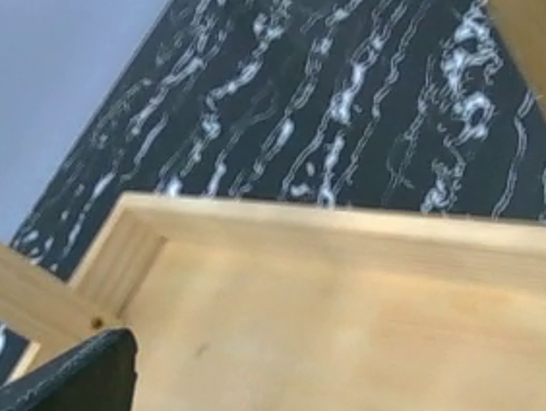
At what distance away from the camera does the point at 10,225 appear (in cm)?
89.4

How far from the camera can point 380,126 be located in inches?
22.92

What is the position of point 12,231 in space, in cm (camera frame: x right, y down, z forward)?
(-29.0, 3.1, 88.6)

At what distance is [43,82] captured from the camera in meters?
0.917

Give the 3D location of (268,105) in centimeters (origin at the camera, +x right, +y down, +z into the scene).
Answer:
(-0.3, -8.9, 69.8)

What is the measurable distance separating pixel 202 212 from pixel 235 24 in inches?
13.03

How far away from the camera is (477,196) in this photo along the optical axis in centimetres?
47.6

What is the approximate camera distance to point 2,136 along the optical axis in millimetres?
890

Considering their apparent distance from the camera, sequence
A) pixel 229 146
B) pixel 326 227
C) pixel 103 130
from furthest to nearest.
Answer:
pixel 103 130
pixel 229 146
pixel 326 227

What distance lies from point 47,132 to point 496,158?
598 millimetres

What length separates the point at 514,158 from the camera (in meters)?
0.479

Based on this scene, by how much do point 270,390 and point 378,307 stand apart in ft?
0.292

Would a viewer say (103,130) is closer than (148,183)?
No

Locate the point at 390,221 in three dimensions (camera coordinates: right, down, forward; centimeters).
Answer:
(7.0, 1.0, 45.0)

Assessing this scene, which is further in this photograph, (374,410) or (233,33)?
(233,33)

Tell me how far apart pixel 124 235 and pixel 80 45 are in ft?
1.269

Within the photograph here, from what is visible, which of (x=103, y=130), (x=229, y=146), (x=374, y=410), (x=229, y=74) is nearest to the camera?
(x=374, y=410)

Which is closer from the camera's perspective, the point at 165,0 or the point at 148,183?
the point at 148,183

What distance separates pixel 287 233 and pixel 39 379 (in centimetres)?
41.3

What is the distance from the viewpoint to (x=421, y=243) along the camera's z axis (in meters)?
0.437

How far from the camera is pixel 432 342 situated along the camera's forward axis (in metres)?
0.430

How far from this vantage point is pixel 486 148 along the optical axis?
499 mm

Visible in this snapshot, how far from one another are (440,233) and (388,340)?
76 millimetres
